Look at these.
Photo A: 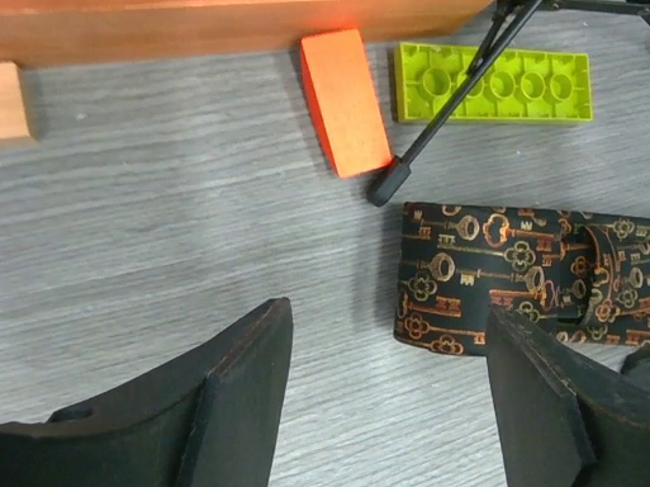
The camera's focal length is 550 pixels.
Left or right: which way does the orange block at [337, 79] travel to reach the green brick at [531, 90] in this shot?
right
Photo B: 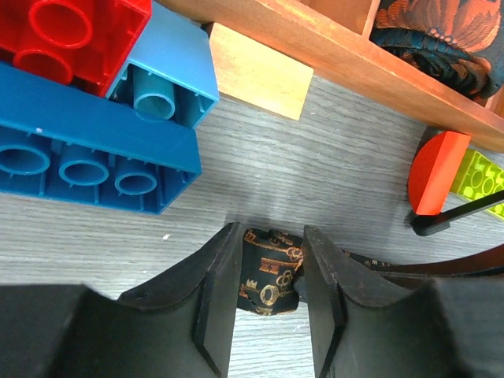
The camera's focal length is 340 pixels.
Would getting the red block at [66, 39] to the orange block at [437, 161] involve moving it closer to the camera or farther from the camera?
farther
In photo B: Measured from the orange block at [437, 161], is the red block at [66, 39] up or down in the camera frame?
up
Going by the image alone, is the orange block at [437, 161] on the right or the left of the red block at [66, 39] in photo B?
right
